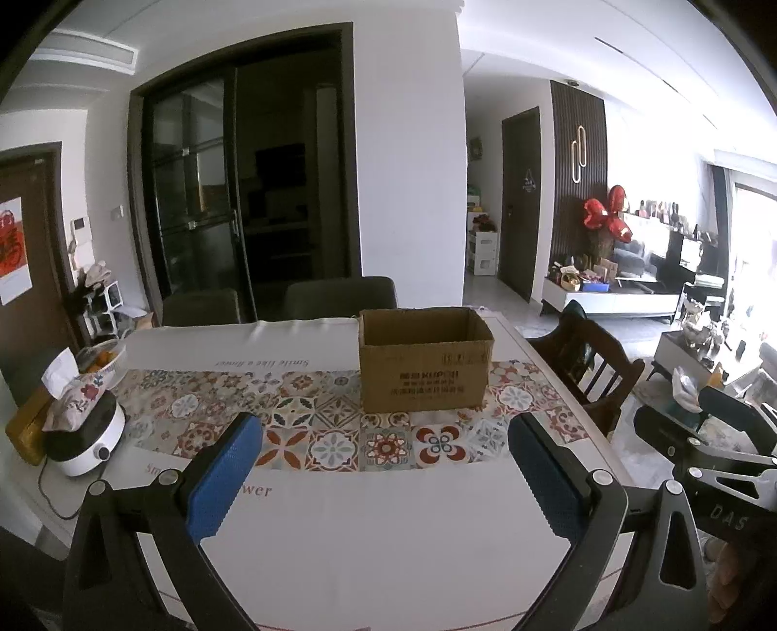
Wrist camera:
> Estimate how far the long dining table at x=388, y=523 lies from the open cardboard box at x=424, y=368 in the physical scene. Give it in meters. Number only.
0.259
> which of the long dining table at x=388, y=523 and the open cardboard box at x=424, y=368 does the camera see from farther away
open cardboard box
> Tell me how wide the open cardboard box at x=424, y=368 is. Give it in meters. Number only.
0.226
